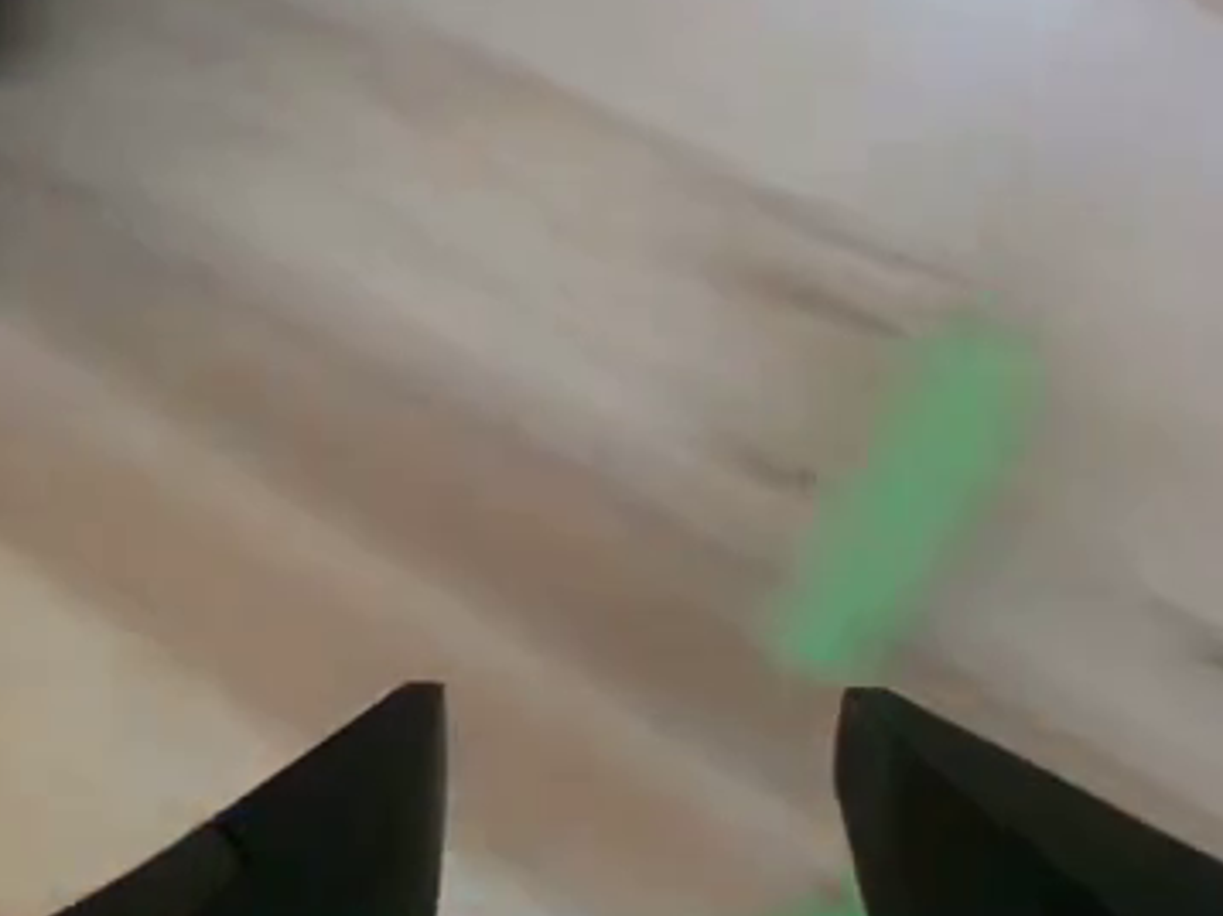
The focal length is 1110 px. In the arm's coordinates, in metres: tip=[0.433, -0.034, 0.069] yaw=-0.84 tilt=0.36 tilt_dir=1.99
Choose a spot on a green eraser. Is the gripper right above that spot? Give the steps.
Green eraser: pixel (900, 507)
Spot straight below the gripper: (767, 542)
Error right in the picture ~ 0.020 m
Error up in the picture ~ 0.007 m
Picture right, in the arm's axes = (cos(yaw), sin(yaw)) = (cos(-0.84), sin(-0.84)) = (0.667, -0.745)
Picture up, in the arm's axes = (-sin(yaw), cos(yaw)) = (0.745, 0.667)
Move = error right * picture right + error up * picture up = 0.020 * (0.667, -0.745) + 0.007 * (0.745, 0.667) = (0.019, -0.010) m
Goal = tip + move = (0.433, -0.034) + (0.019, -0.010) = (0.452, -0.044) m
Length of the move = sqrt(0.019**2 + (-0.010)**2) = 0.021 m
Lined up (within 0.02 m)? 0.021 >= 0.02, so no
